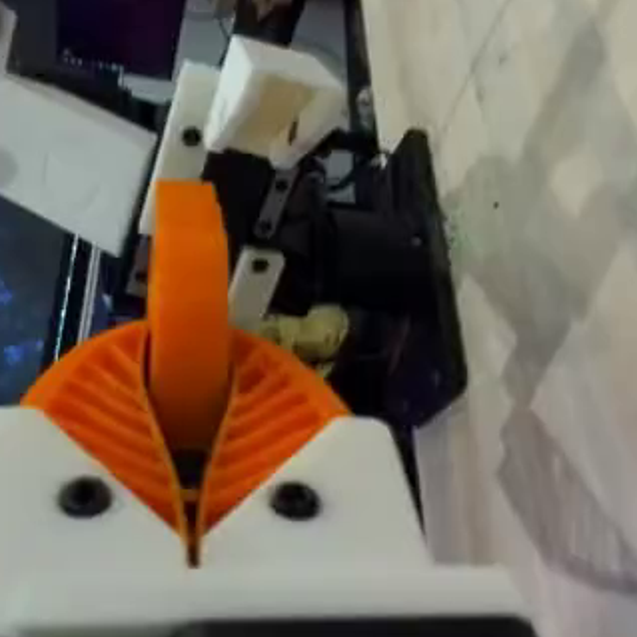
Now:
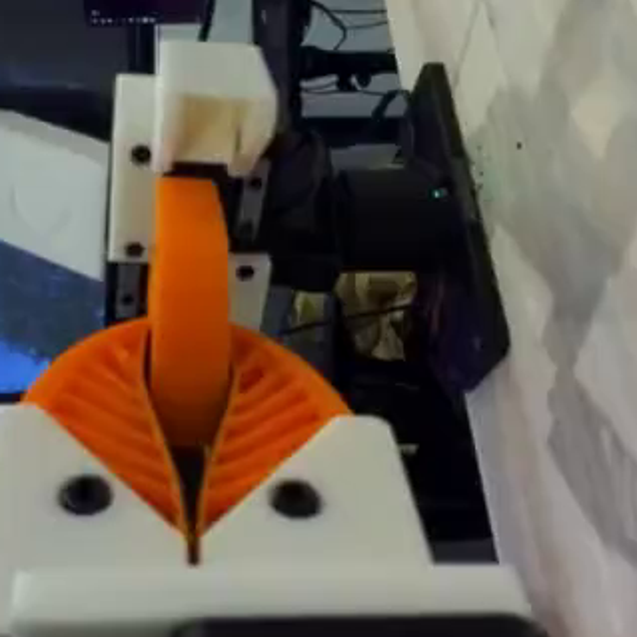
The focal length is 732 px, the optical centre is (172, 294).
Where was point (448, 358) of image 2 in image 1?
[402, 393]
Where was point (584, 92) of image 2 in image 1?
[565, 160]
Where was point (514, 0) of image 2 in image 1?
[505, 79]
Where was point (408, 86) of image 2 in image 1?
[389, 148]
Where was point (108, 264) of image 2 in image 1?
[130, 247]
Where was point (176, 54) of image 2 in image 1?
[247, 51]
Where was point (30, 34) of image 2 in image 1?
out of view
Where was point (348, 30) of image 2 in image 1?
hidden
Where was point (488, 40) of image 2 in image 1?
[475, 111]
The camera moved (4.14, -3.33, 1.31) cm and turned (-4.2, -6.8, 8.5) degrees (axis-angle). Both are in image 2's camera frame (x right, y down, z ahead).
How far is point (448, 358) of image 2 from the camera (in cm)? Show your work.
Same point in image 1: (402, 393)
Lens distortion: small
Corrected for the turn = (402, 393) rotated by (4.2, 6.8, -8.5) degrees = (509, 299)
Shift in x = 509 − 448 = 61 px
Pixels from centre = 509 − 172 = 337 px
Depth = (focal length × move right − pixels from centre × move ahead) ÷ shift = (732 × 4.14 − 337 × 1.31) ÷ 61 = (3030.48 − 441.47) ÷ 61 = 2589.01 ÷ 61 = 42.4 cm
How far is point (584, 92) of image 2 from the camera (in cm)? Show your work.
Same point in image 1: (565, 160)
Lens distortion: small
Corrected for the turn = (565, 160) rotated by (4.2, 6.8, -8.5) degrees = (663, 22)
Shift in x = 663 − 584 = 79 px
Pixels from centre = 663 − 172 = 491 px
Depth = (focal length × move right − pixels from centre × move ahead) ÷ shift = (732 × 4.14 − 491 × 1.31) ÷ 79 = (3030.48 − 643.21) ÷ 79 = 2387.27 ÷ 79 = 30.2 cm
